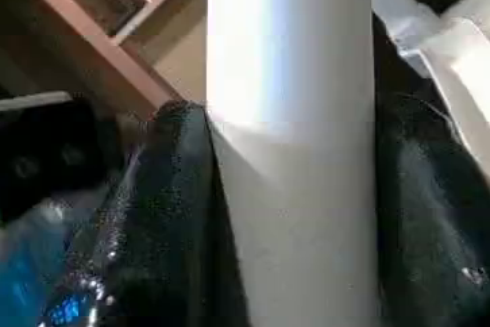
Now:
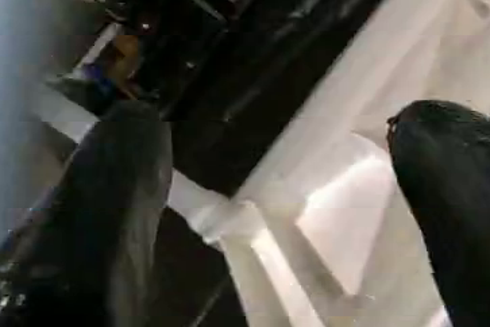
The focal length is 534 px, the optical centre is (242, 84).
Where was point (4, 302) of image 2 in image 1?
on the gripper
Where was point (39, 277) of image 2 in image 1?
on the gripper
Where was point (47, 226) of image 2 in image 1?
on the gripper
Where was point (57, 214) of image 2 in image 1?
on the gripper
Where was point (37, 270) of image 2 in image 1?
on the gripper
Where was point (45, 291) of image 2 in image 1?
on the gripper
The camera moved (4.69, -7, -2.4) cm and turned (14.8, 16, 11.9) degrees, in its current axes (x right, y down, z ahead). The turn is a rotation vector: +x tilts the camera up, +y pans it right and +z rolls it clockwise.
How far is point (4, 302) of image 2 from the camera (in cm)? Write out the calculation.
Same point in image 1: it moves with the camera, so can't triangulate
Estimated depth ~ 6.1 cm
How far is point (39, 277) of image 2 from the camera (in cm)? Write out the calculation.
Same point in image 1: it moves with the camera, so can't triangulate
Estimated depth ~ 6.3 cm
